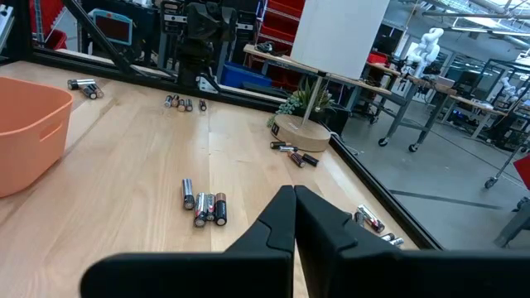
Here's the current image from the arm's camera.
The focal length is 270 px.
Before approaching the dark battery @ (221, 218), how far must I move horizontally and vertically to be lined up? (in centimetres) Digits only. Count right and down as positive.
(-6.4, +12.8)
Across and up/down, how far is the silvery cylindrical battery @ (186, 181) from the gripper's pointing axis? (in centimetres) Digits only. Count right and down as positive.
(-11.6, +10.6)
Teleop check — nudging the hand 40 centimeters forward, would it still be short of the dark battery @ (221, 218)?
no
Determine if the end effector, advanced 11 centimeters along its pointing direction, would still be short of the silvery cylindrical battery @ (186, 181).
yes
